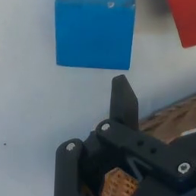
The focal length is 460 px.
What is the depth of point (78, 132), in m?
0.42
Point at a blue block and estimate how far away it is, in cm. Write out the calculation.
Pixel: (95, 18)
Edge pixels: (54, 15), (134, 21)
Size in pixels = √((134 - 54)² + (21 - 15)²) = 80 px
Actual size ≈ 4.9 cm
Distance = focal length × actual size / size in pixels = 460 × 4.9 / 80 = 28.2 cm
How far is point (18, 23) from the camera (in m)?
0.35
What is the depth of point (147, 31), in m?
0.35
